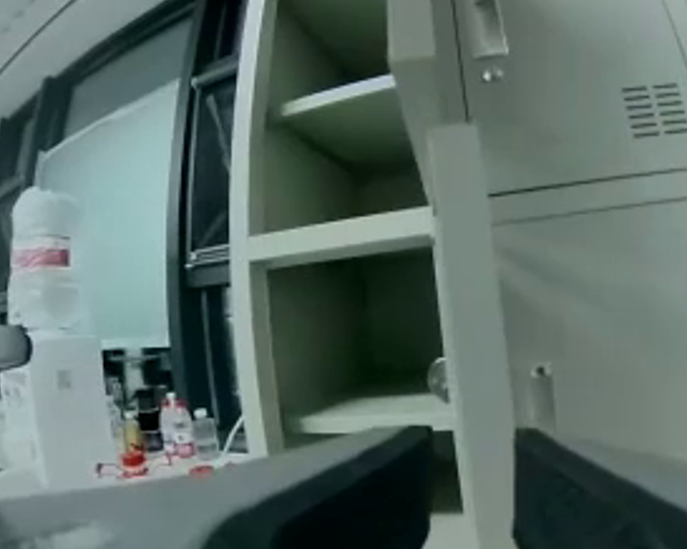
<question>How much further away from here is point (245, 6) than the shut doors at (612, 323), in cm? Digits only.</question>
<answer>155.0</answer>
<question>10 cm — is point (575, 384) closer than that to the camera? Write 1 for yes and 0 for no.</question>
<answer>0</answer>
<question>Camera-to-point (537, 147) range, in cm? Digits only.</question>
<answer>34.1</answer>
